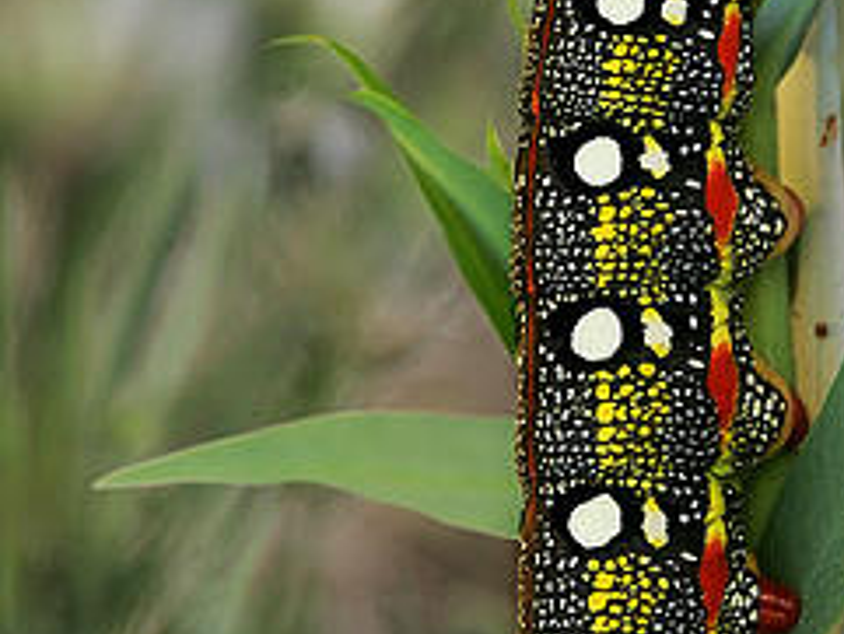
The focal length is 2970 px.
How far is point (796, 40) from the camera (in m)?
0.129
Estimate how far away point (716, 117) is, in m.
0.143
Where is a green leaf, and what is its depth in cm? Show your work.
Location: (362, 464)
Opposite edges: (96, 481), (513, 471)
Span in the image = sqrt((513 - 96)^2 + (481 - 471)^2) = 417 px
Actual span: about 1.9 cm
Distance from the camera = focal length * actual span / span in the image = 2970 * 1.9 / 417 = 13.5 cm
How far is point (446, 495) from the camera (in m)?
0.142
